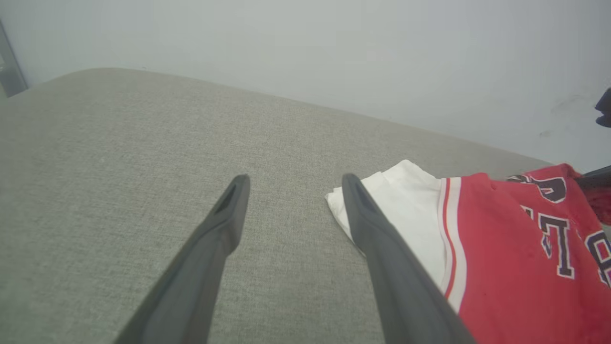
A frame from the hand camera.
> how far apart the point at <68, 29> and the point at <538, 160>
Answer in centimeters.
about 108.7 cm
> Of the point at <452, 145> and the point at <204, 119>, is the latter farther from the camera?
nope
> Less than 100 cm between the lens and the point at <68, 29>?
yep
